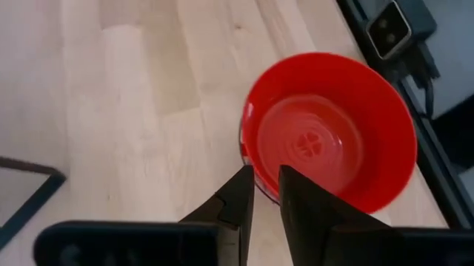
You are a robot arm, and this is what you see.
Query: In this image, how far are the gripper's fingertips from the plain red mini bowl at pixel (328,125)? Answer in mm.
Result: The plain red mini bowl sits 127 mm from the gripper's fingertips.
